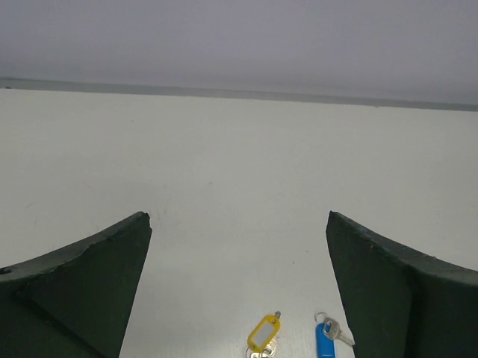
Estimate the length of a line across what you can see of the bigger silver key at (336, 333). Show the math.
True size ~ 4.0 cm
Edges: (324, 321), (347, 344)
Size in pixels = sqrt((347 - 324)**2 + (344 - 321)**2) = 33 px
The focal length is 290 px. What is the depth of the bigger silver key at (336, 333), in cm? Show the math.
Distance = focal length * true size / size in pixels = 290 * 4.0 / 33 = 35.2 cm
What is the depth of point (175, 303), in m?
0.362
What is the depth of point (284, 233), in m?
0.431
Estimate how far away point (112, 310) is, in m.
0.105
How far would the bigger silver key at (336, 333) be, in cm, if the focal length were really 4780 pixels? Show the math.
Distance = focal length * true size / size in pixels = 4780 * 4.0 / 33 = 579.4 cm
